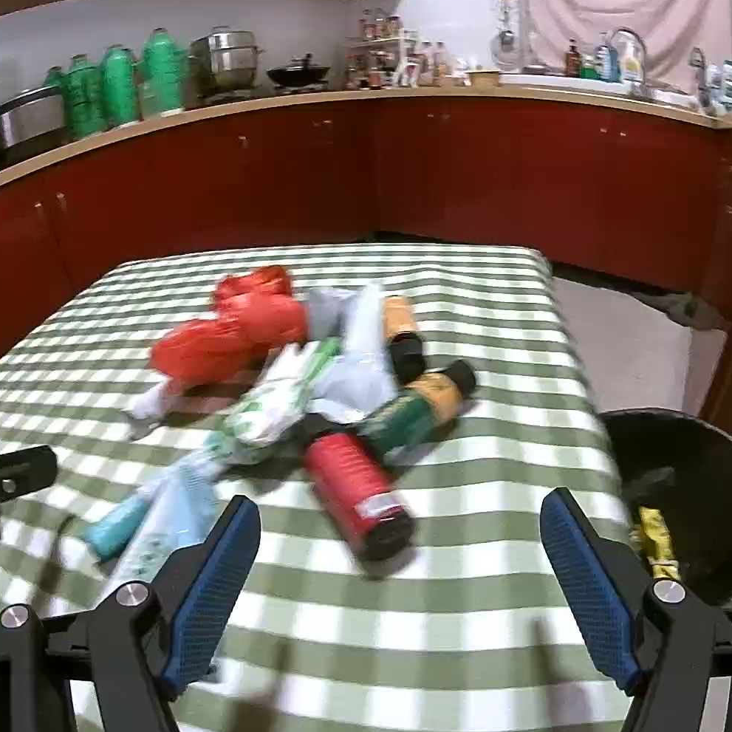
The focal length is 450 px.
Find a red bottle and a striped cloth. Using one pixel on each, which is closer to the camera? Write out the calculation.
Red bottle: pixel (353, 487), depth ≈ 16.0 cm
Striped cloth: pixel (435, 703), depth ≈ 11.2 cm
Depths: 11.2 < 16.0
Closer to the camera: striped cloth
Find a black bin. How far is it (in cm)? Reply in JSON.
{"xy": [681, 467], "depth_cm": 36.6}
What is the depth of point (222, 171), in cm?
129.3
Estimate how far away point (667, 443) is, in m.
0.375
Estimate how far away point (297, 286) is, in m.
0.370
